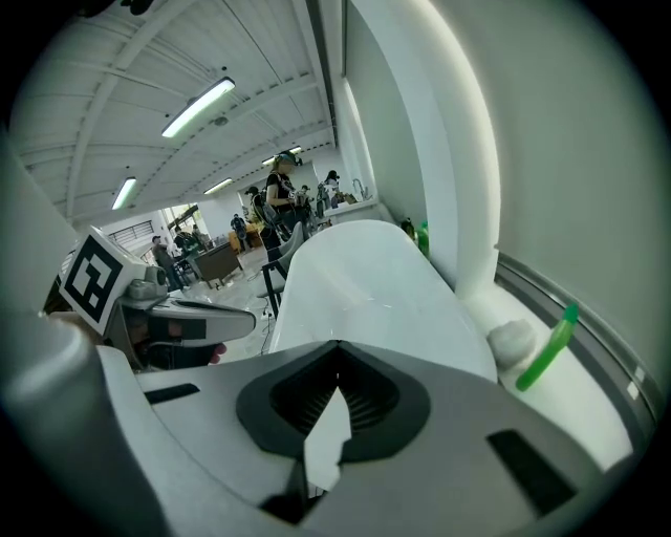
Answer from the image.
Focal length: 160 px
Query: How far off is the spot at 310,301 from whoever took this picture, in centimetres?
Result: 85.8
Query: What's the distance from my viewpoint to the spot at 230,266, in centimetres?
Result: 301.5
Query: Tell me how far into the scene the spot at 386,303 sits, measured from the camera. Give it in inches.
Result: 39.1
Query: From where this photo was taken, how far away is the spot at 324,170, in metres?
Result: 3.994
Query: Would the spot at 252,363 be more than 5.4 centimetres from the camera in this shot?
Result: Yes
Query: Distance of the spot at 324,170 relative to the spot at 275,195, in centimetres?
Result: 321.6
